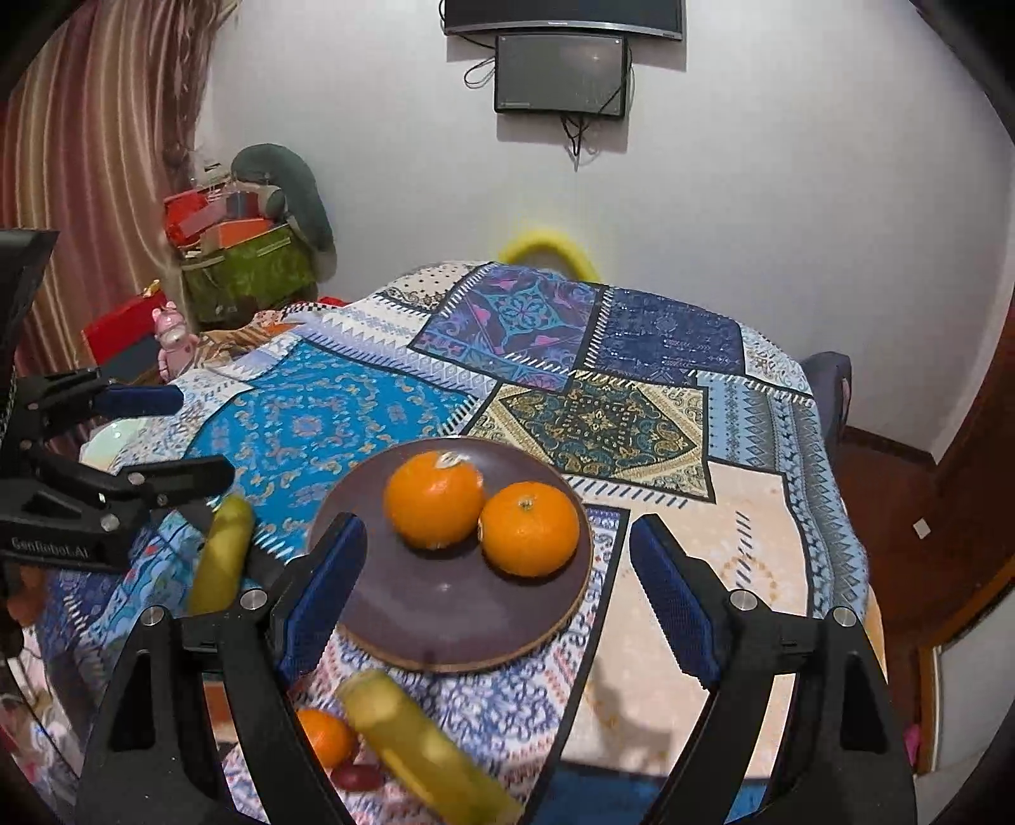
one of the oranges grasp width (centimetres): 6.4
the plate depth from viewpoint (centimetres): 20.9
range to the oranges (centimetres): 22.8
